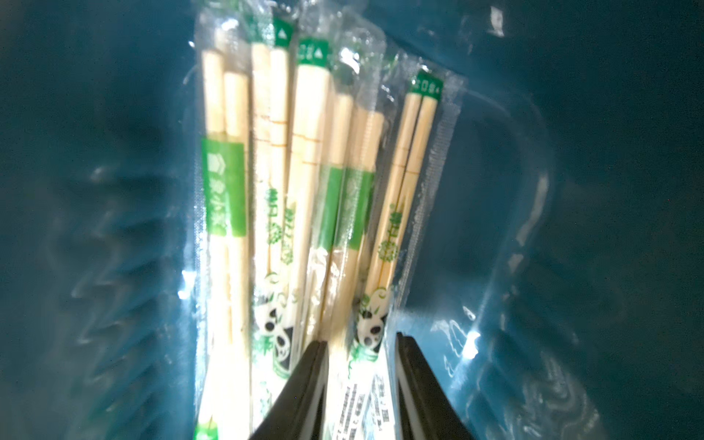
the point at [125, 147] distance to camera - 75 mm
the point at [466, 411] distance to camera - 118 mm
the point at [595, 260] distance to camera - 77 mm
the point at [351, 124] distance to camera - 86 mm
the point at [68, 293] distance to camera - 70 mm
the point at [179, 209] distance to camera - 95 mm
